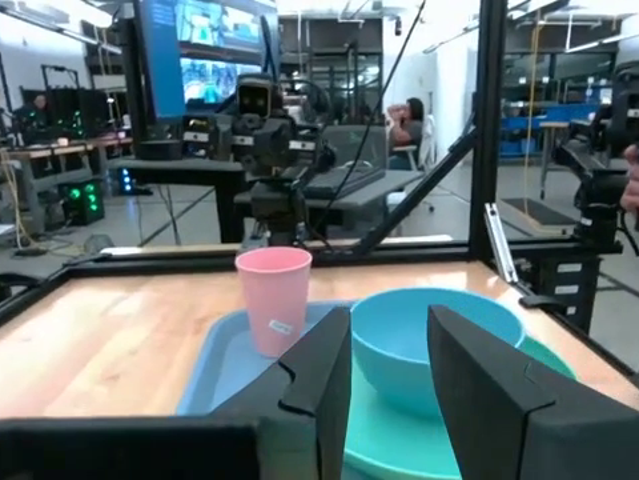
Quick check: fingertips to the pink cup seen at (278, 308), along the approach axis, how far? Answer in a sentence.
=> The remaining forward travel before the fingers are even with the pink cup seen at (278, 308) is 305 mm.
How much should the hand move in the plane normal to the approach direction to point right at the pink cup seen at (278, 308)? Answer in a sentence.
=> The in-plane displacement from the gripper axis to the pink cup seen at (278, 308) amounts to 81 mm left and 161 mm down.
